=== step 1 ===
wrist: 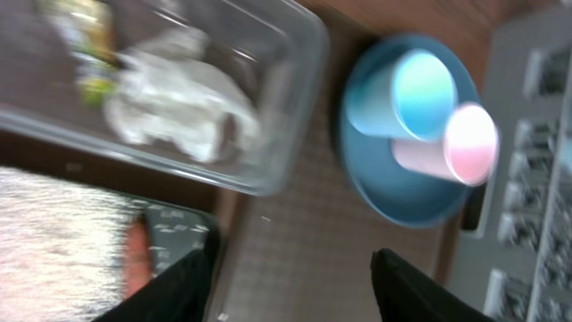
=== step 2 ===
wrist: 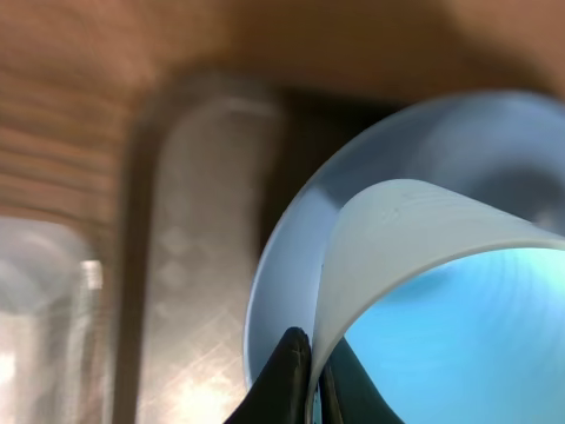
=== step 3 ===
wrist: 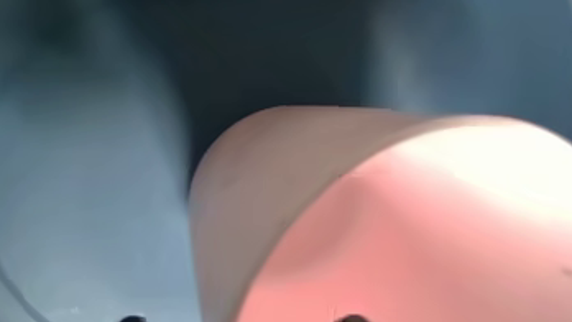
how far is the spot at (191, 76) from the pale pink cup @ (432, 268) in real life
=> 3.2 inches.
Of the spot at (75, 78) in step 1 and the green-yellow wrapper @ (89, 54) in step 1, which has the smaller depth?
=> The green-yellow wrapper @ (89, 54) in step 1.
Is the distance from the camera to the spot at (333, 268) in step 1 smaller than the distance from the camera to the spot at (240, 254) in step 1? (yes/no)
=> No.
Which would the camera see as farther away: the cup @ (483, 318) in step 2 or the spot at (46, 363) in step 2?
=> The spot at (46, 363) in step 2.
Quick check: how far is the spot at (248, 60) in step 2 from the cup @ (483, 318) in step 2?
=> 5.7 inches.
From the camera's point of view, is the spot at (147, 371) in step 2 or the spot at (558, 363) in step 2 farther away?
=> The spot at (147, 371) in step 2.
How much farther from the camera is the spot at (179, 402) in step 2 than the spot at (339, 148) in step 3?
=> 4.6 inches.
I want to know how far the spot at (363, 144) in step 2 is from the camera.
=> 5.5 inches.
